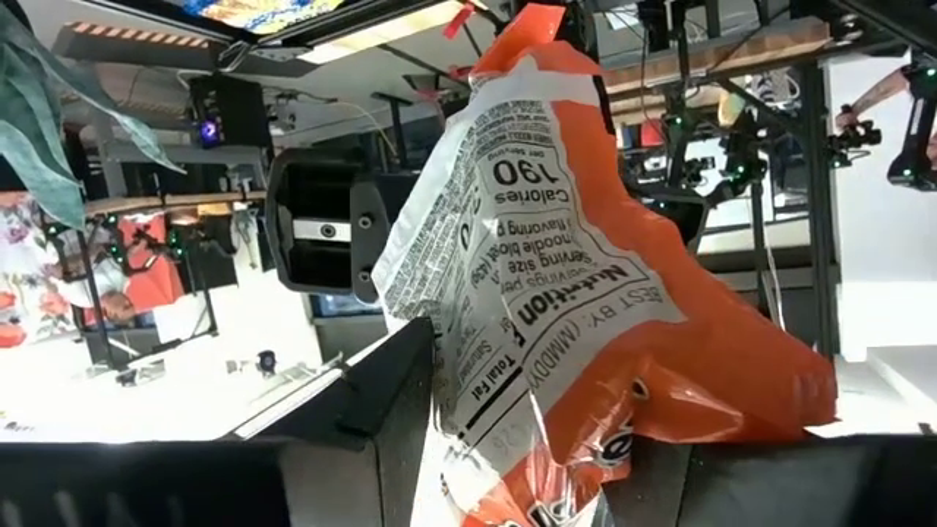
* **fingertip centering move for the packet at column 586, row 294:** Right by 10 mm, then up by 22 mm.
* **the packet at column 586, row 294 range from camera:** 80 mm.
